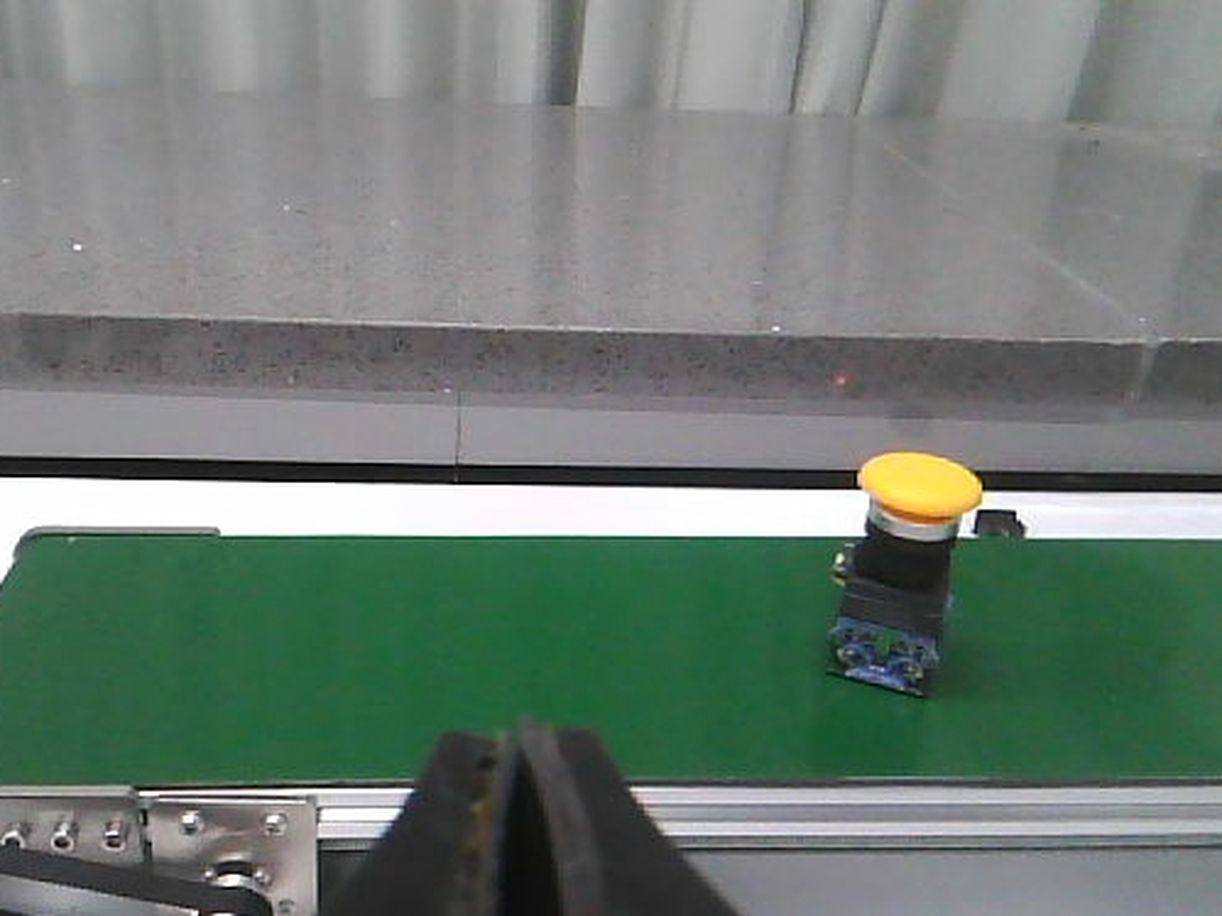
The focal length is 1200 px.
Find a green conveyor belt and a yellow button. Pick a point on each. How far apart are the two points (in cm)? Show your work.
Green conveyor belt: at (182, 660), depth ≈ 41.1 cm
Yellow button: at (929, 488), depth ≈ 39.6 cm
Offset across the image ≈ 25.6 cm
Depth offset = 41.1 - 39.6 = 1.5 cm
Total distance = √(offset across the image² + depth offset²) = √(25.6² + 1.5²) = 25.6 cm
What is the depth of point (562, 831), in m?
0.096
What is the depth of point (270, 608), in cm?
43.9
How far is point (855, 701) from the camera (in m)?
0.404
